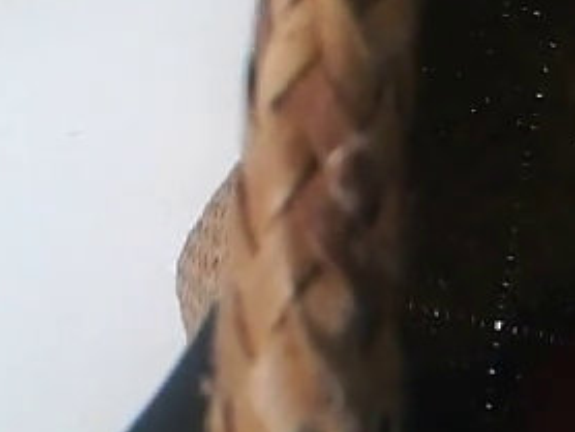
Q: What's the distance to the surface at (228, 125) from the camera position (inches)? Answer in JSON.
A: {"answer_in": 23.2}
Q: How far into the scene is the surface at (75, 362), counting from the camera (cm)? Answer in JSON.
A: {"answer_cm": 50.0}
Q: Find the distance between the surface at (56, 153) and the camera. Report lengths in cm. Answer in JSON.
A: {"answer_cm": 58.9}
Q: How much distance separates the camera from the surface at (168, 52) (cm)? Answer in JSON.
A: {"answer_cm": 63.4}
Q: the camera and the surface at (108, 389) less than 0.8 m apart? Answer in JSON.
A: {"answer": true}
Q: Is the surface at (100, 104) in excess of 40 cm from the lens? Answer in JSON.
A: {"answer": true}
